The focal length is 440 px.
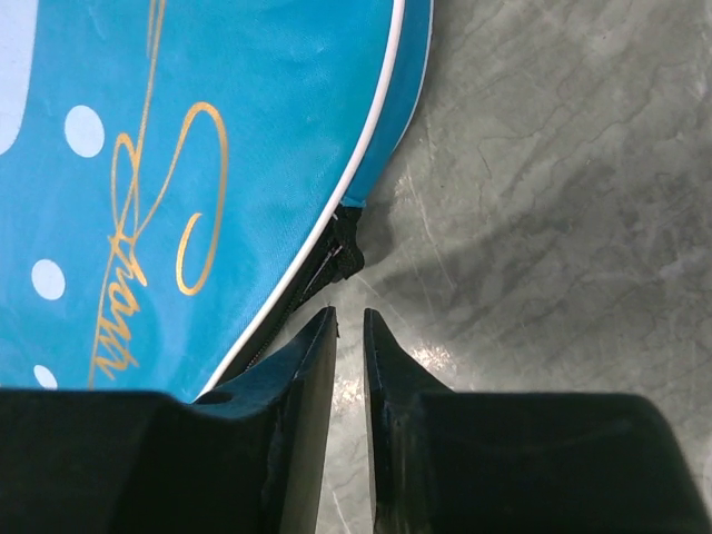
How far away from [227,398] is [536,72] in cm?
12.4

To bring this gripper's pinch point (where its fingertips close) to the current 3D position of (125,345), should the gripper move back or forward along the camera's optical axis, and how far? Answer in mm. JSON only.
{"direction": "forward", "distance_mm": 33}

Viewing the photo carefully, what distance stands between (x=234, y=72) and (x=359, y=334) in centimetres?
10.2

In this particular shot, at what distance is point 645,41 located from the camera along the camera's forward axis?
120 mm

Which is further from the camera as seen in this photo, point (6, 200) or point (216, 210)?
point (6, 200)

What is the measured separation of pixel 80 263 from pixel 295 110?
4.53 inches

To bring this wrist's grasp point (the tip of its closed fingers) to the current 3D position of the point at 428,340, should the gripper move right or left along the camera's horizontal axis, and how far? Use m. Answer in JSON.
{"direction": "right", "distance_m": 0.029}

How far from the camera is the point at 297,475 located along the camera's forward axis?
0.08m

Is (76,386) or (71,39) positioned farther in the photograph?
(76,386)

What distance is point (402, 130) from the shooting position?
135 mm

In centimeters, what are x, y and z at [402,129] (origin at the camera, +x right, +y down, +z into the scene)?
(1.2, -4.2, 13.5)

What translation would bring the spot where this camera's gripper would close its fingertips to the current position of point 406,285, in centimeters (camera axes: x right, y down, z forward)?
(2.1, -1.1, 1.1)

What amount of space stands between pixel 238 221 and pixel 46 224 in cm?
9.3

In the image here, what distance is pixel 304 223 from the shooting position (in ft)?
0.45

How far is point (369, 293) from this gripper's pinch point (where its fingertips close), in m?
0.02

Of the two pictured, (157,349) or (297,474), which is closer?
(297,474)

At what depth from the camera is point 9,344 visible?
0.20 metres

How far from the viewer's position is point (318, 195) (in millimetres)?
133

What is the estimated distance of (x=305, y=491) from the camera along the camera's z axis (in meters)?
0.09

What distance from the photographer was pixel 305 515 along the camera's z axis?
91 mm

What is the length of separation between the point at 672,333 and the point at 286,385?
12.3 cm

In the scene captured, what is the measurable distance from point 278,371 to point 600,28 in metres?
0.13

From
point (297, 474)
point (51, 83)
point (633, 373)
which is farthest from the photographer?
point (51, 83)

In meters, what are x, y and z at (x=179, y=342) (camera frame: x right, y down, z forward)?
(-0.072, 0.030, 0.170)

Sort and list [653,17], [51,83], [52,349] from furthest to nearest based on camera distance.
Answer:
[52,349] > [51,83] > [653,17]

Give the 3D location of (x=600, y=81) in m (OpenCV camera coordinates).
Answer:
(0.068, -0.053, 0.125)

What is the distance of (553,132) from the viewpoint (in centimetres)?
13.3
